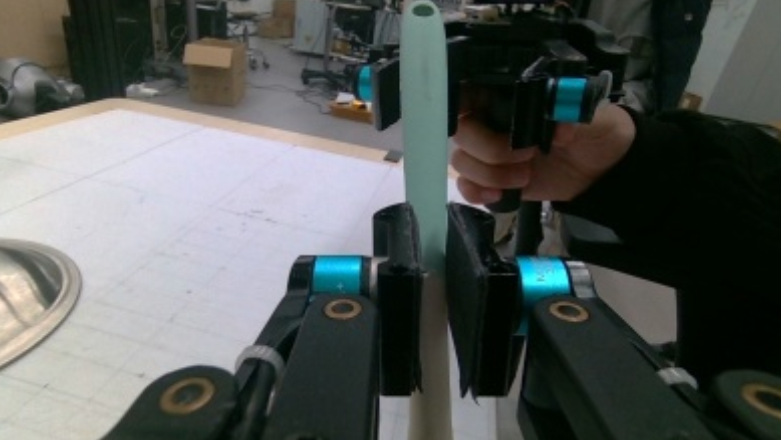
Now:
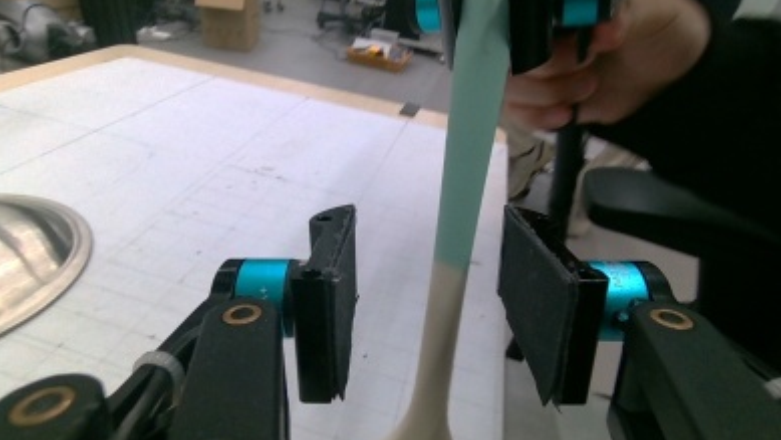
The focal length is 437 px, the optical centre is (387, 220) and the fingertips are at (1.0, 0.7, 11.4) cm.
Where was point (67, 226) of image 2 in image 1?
[56, 267]
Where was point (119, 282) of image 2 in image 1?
[108, 321]
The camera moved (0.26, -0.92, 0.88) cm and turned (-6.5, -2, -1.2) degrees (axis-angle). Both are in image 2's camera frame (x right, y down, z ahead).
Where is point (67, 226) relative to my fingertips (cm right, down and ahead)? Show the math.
Match in image 1: (56, 267)
Lens distortion: small, but the point shifts too little to triangulate reliably
Estimated depth ≈ 27.5 cm
Right of the camera ≈ -20.4 cm
Down from the camera ≈ 0.4 cm
From the fingertips = (right, down, depth) - fingertips = (-20.4, 0.4, 27.5) - (1.0, 0.7, 11.4) = (-21.4, -0.3, 16.1) cm
If I closed now, would that point be between the fingertips? no
